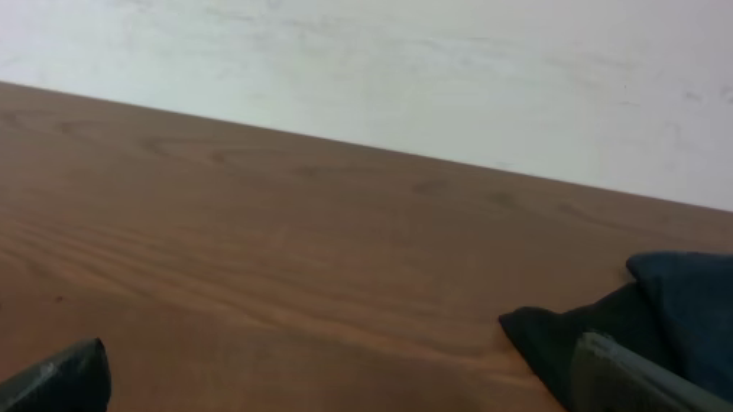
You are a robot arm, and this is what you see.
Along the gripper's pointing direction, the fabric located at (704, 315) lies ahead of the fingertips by 21 cm.
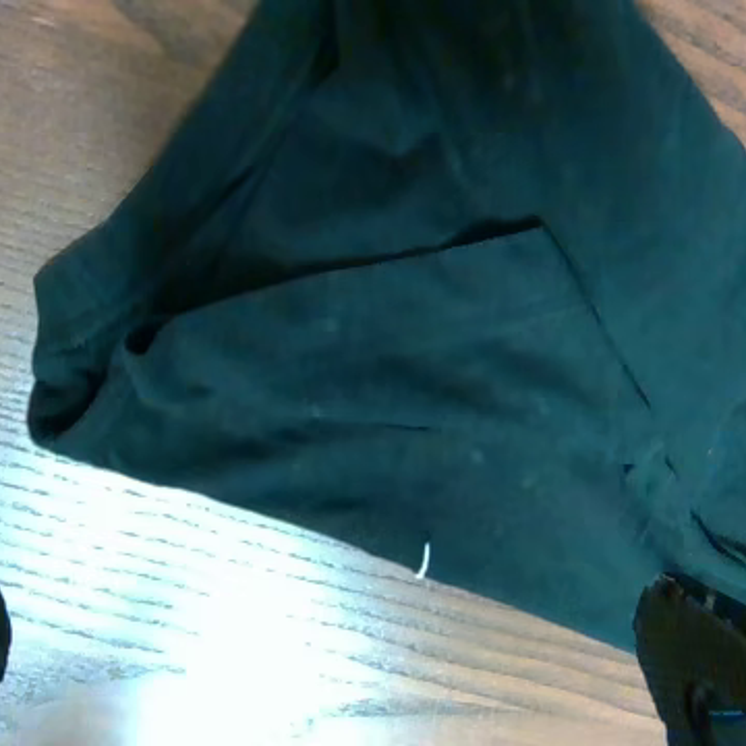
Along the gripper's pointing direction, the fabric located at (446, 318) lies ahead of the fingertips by 12 cm.
